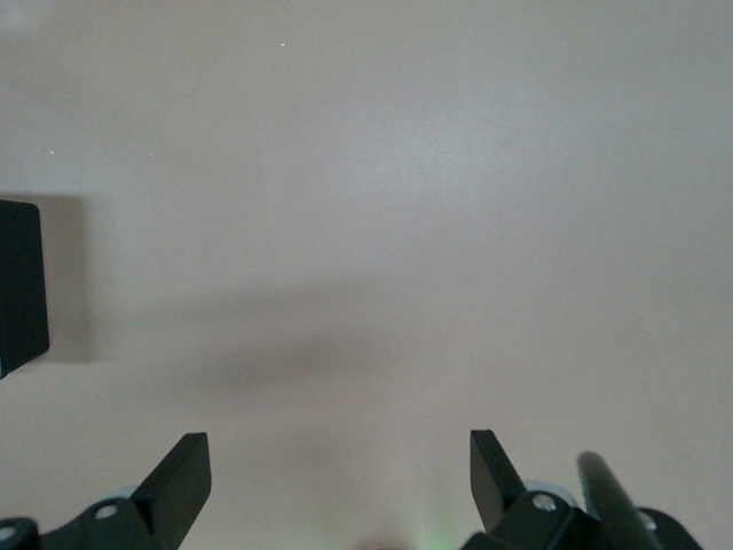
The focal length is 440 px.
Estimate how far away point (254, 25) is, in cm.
60.9
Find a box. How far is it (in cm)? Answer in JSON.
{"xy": [20, 287], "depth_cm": 59.1}
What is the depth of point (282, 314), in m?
0.67
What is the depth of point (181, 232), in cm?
65.0
